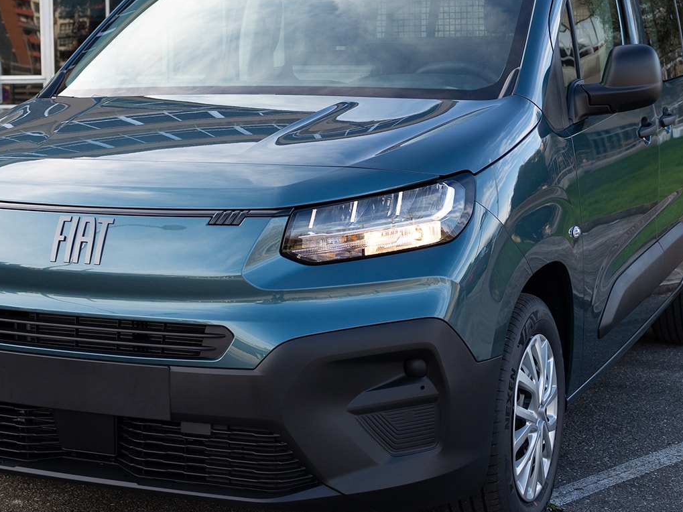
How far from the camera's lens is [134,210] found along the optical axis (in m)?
3.05

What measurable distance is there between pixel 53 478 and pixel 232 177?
89cm

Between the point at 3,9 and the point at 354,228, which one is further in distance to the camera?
the point at 3,9

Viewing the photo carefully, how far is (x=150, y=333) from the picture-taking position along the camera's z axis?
9.77 feet

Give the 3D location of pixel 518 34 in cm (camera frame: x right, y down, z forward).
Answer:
(56, -70, 391)

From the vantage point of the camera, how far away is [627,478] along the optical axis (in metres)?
4.21

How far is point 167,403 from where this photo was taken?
116 inches

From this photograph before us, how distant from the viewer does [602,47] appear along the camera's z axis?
4457 mm

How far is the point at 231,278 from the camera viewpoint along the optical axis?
2954mm

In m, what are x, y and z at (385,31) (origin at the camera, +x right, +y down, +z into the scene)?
(0.14, -0.75, 4.07)

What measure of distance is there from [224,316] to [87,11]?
1956 cm

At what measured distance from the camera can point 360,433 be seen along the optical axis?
3.01 meters

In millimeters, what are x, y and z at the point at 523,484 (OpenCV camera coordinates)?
(522, 658, 3575)

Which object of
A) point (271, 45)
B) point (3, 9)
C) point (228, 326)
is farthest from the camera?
point (3, 9)

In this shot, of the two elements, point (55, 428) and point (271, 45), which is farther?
point (271, 45)

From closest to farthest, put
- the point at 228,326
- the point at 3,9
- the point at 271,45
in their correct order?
the point at 228,326
the point at 271,45
the point at 3,9

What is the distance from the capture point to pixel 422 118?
3483mm

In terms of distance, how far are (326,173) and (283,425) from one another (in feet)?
2.09

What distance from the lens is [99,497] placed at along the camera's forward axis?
12.9ft

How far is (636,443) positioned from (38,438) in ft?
7.82

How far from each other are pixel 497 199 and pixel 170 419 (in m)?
1.04

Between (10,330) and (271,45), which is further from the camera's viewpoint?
(271,45)

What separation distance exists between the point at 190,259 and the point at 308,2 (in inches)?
62.6
